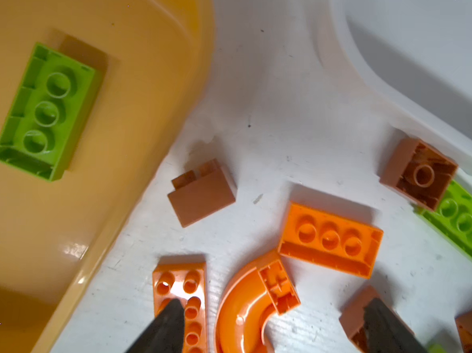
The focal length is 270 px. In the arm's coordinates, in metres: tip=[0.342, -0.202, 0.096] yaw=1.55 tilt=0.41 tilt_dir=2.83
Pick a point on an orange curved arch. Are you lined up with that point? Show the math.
Orange curved arch: pixel (259, 294)
Spot straight below the gripper: (253, 229)
Error right in the picture ≈ 0.003 m
Error up in the picture ≈ -0.036 m
Picture right, in the arm's axes = (cos(yaw), sin(yaw)) = (cos(1.55), sin(1.55)) = (0.021, 1.000)
Picture up, in the arm's axes = (-sin(yaw), cos(yaw)) = (-1.000, 0.021)
Move = error right × picture right + error up × picture up = 0.003 × (0.021, 1.000) + (-0.036) × (-1.000, 0.021) = (0.036, 0.002) m
New position = tip + move = (0.342, -0.202) + (0.036, 0.002) = (0.378, -0.200) m
Length of the move = √(0.036² + 0.002²) = 0.036 m
Lined up (within 0.02 m)? 0.036 ≥ 0.02, so no
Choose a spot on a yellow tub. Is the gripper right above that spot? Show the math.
Yellow tub: pixel (2, 239)
Spot straight below the gripper: (253, 229)
Error right in the picture ≈ -0.150 m
Error up in the picture ≈ 0.002 m
Picture right, in the arm's axes = (cos(yaw), sin(yaw)) = (cos(1.55), sin(1.55)) = (0.021, 1.000)
Picture up, in the arm's axes = (-sin(yaw), cos(yaw)) = (-1.000, 0.021)
Move = error right × picture right + error up × picture up = -0.150 × (0.021, 1.000) + 0.002 × (-1.000, 0.021) = (-0.005, -0.150) m
New position = tip + move = (0.342, -0.202) + (-0.005, -0.150) = (0.337, -0.352) m
Length of the move = √((-0.005)² + (-0.150)²) = 0.150 m
Lined up (within 0.02 m)? 0.150 ≥ 0.02, so no
